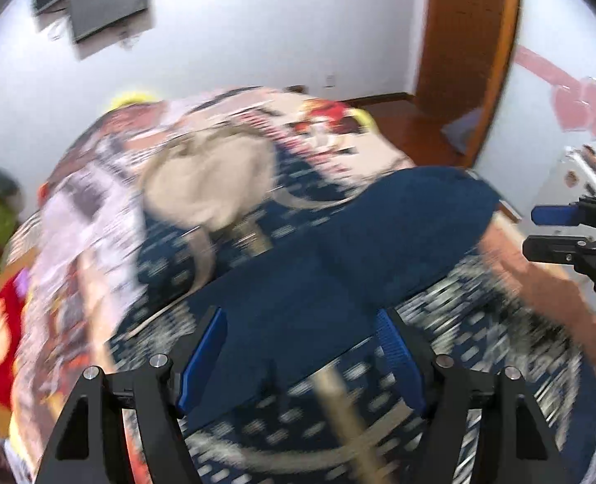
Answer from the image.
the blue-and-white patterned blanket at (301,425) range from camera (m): 0.170
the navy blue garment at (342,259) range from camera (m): 0.249
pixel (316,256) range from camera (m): 0.254
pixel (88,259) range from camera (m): 0.286
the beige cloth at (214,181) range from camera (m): 0.266
